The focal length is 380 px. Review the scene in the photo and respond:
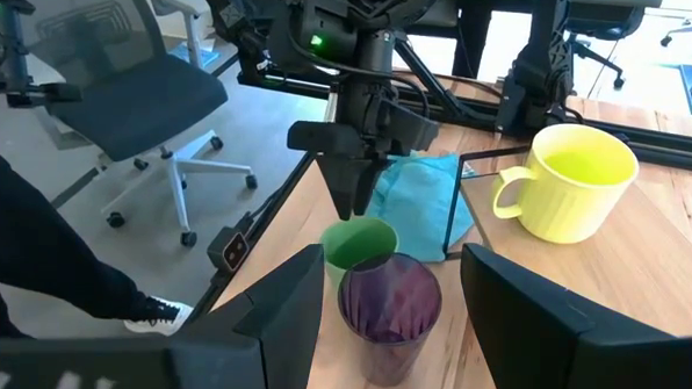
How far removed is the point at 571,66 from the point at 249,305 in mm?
747

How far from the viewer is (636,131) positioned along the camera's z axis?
699mm

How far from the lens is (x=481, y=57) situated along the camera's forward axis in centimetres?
104.2

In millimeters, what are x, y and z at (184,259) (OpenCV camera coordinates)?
(-691, 278, 1637)

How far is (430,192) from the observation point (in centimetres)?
59.3

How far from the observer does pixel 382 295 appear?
32.5cm

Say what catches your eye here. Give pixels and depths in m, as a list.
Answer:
- green cup (357, 243): 0.423 m

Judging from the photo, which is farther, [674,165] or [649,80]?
[649,80]

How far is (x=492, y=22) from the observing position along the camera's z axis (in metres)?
0.984

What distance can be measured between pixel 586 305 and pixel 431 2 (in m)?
0.345

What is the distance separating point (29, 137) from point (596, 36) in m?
3.618

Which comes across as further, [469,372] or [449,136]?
[449,136]

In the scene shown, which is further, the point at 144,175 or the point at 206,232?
the point at 144,175

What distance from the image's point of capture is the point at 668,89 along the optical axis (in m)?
2.502

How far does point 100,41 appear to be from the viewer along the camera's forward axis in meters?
1.556

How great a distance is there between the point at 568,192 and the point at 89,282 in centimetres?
129.2

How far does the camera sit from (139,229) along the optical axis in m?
1.763

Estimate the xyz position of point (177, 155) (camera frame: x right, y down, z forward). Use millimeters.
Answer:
(-814, -191, 1852)
